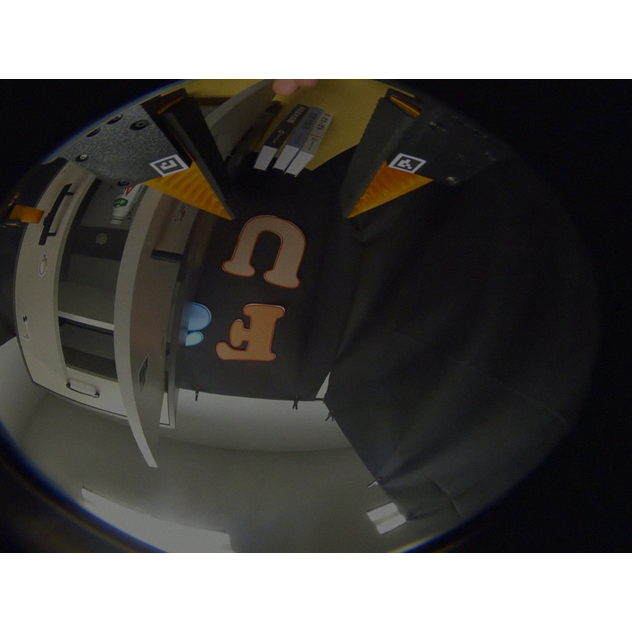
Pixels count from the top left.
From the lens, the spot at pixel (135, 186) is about 257 mm away.
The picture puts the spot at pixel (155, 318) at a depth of 204 mm.
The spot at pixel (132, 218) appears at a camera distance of 388 mm.
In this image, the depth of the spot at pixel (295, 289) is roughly 880 mm.
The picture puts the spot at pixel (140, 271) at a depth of 112 mm.
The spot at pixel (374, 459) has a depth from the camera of 594 mm.
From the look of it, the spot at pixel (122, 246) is 401 mm from the camera.
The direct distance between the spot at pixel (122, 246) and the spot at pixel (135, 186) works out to 249 mm.
